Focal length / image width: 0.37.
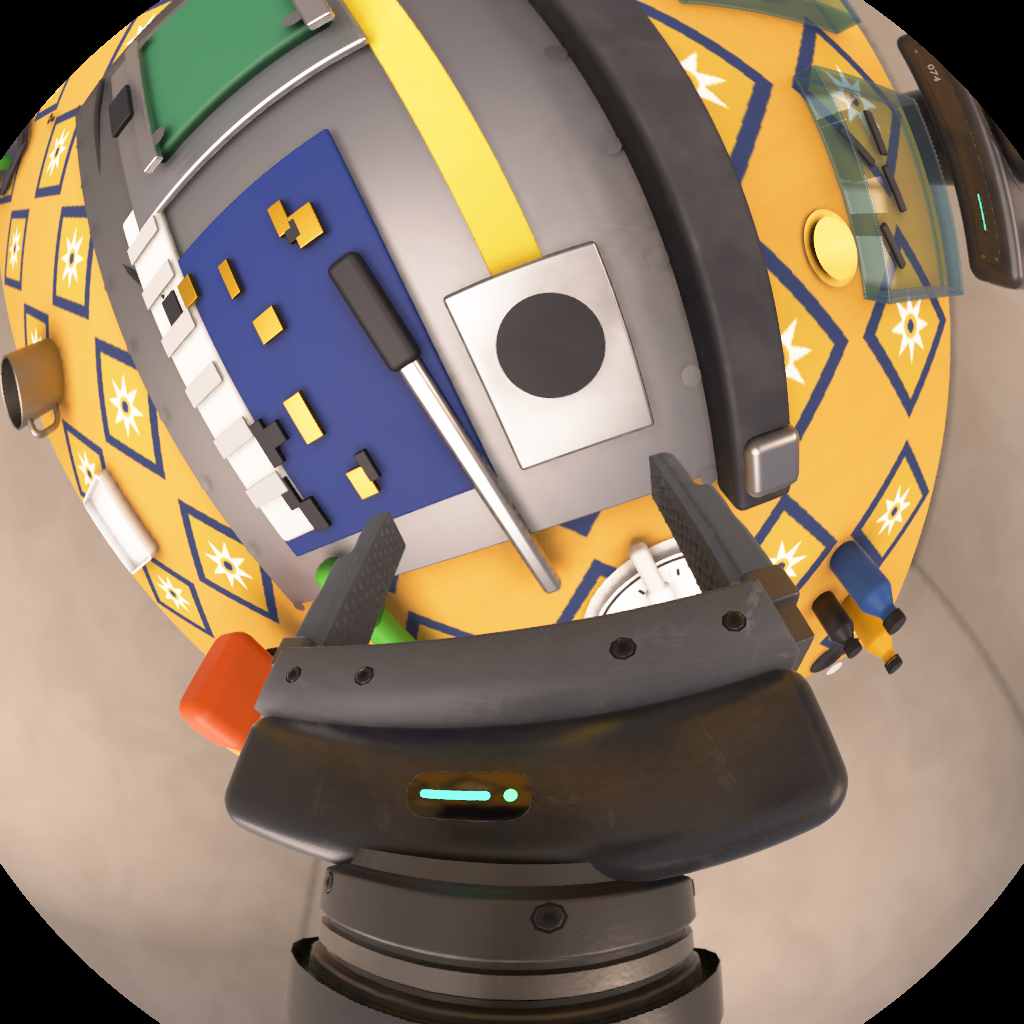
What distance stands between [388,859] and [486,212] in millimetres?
273

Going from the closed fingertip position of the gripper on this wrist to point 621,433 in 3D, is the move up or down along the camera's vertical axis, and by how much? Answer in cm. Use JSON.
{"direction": "up", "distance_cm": 5.0}

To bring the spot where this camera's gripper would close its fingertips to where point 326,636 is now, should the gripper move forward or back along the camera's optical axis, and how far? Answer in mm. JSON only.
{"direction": "back", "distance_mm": 56}

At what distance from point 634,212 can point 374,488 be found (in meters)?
0.271

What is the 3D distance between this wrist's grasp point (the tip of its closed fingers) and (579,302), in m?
0.134

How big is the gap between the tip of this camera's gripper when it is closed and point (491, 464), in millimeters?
123

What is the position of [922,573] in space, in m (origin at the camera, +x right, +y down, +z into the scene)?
(2.454, 0.368, 1.235)

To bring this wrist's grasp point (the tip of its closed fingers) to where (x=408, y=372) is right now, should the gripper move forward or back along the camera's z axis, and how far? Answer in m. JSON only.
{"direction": "forward", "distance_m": 0.071}

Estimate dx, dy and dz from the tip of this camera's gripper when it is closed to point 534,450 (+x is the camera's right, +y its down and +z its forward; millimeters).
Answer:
(13, -38, 98)

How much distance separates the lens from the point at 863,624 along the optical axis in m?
0.342

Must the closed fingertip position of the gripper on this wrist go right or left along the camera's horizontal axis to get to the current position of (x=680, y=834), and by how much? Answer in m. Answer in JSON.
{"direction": "right", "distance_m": 0.018}

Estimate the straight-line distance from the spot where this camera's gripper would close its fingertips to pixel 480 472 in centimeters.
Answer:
11.6

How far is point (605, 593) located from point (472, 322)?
0.929 ft

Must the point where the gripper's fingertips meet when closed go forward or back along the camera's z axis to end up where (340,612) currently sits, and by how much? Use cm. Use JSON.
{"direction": "back", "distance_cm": 4.6}

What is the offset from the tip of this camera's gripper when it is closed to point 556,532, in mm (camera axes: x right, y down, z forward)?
(37, 22, 178)

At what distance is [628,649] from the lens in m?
0.058

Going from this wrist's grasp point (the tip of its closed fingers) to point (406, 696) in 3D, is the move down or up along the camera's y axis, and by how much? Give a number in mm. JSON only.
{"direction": "down", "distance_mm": 37}

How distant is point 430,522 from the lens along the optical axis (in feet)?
1.011

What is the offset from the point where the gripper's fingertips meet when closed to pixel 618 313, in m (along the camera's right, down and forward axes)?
(0.062, -0.118, 0.046)

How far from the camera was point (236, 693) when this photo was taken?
28.3 cm
